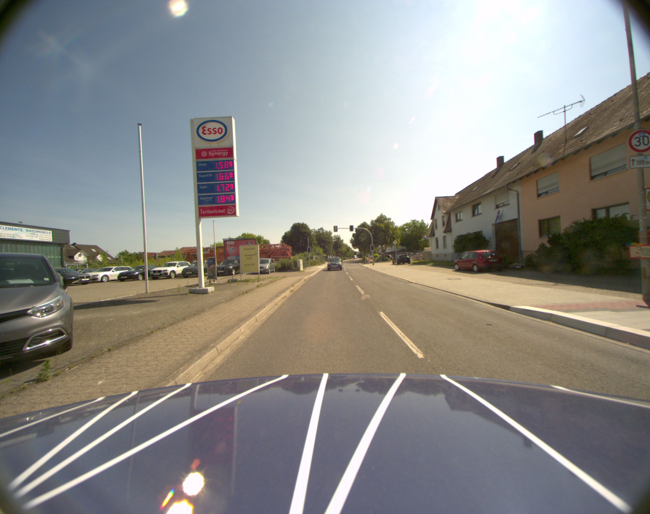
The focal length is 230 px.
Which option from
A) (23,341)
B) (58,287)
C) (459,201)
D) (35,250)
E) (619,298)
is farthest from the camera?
(459,201)

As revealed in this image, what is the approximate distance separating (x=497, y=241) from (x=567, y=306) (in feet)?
60.3

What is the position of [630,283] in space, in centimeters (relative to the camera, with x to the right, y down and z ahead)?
(1147, 91, 860)

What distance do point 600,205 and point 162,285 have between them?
2681 centimetres

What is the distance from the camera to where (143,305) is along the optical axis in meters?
7.73

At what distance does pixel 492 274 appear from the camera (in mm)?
14505

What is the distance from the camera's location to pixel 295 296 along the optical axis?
10026 mm

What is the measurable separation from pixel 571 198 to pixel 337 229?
1074 inches

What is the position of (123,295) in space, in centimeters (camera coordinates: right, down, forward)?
(-1035, 183, 1164)

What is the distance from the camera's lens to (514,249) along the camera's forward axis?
19.5 m

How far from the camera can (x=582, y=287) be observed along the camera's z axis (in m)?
8.67

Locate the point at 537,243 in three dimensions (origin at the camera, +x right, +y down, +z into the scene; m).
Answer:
(15.28, -1.13, 16.53)

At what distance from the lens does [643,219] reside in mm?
10390

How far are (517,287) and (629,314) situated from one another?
4866 millimetres

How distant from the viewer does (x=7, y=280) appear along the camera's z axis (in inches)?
158

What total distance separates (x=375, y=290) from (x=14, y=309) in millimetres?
10471

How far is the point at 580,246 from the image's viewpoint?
34.7 feet

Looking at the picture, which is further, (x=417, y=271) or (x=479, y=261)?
(x=417, y=271)

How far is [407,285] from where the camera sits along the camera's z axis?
521 inches

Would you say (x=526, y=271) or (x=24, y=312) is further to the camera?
(x=526, y=271)

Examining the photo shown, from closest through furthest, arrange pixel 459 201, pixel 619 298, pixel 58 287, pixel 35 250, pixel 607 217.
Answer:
pixel 58 287 → pixel 619 298 → pixel 607 217 → pixel 35 250 → pixel 459 201

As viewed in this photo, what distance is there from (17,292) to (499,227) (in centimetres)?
2841

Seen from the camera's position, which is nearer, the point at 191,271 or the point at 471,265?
the point at 471,265
